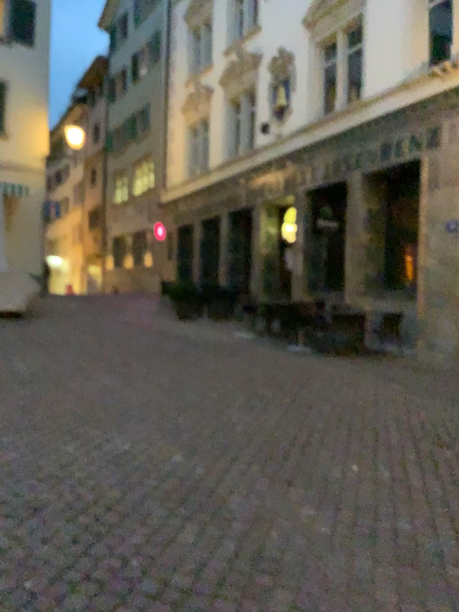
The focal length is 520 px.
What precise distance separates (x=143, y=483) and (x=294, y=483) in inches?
37.6

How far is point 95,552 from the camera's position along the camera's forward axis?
7.70 feet

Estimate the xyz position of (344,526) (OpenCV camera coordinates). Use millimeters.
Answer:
(624, 1222, 2789)

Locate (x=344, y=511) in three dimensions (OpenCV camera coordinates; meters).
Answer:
(0.66, 1.21, 2.95)

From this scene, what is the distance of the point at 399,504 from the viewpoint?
3111 mm

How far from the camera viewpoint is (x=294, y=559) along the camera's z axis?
2432mm

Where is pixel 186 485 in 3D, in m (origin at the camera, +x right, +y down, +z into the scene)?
(-0.25, 1.13, 3.13)

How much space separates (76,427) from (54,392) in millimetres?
972

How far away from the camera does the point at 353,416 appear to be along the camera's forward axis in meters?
4.94

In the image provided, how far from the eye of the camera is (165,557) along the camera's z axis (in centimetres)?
236

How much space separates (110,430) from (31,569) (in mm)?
1755

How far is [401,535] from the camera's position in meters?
2.74

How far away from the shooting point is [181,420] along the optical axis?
4.33 metres

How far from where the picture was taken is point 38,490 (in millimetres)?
2875

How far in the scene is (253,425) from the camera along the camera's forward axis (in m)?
4.40
